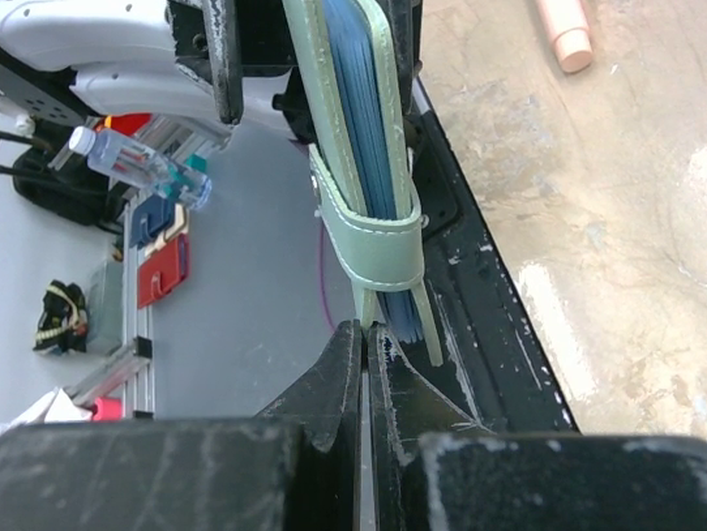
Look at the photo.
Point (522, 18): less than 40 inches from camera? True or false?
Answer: true
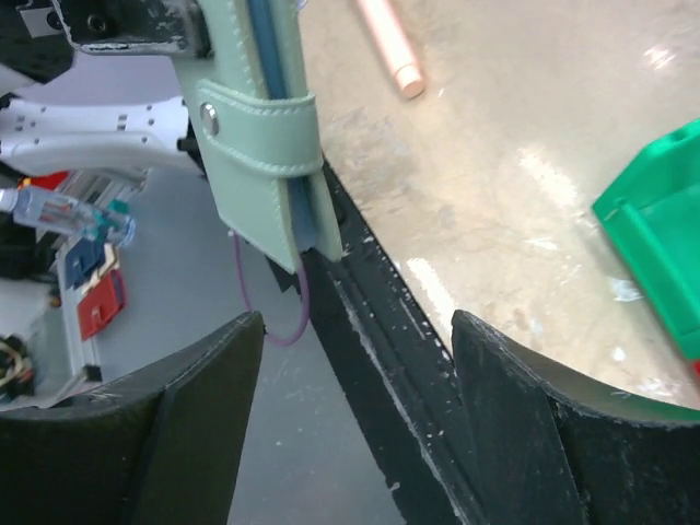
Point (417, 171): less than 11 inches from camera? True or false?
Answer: false
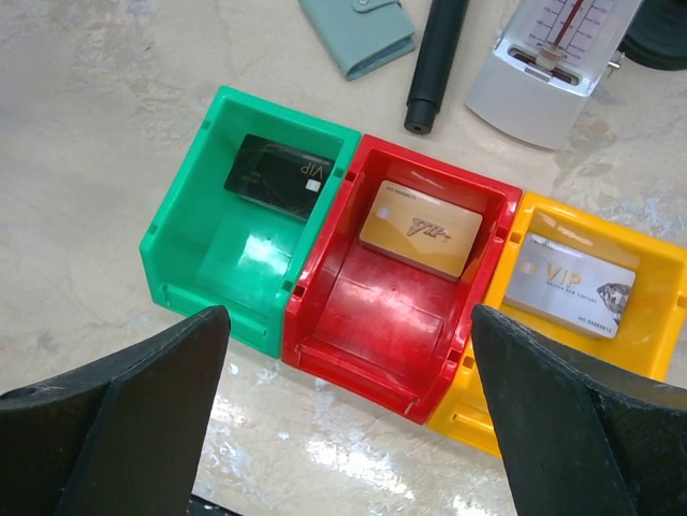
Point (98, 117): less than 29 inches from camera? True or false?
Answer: true
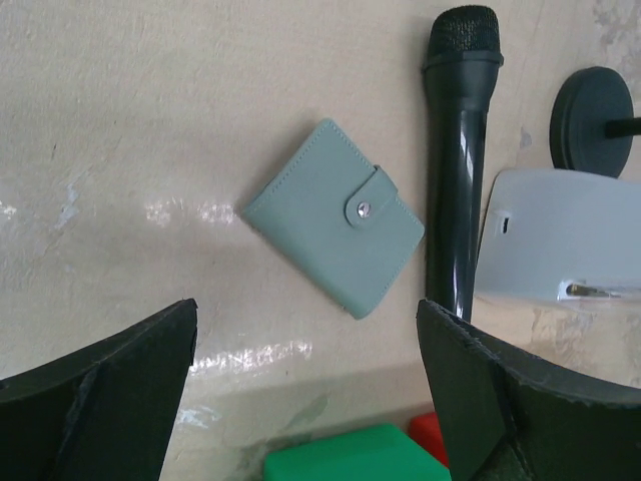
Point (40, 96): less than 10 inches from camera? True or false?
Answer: true
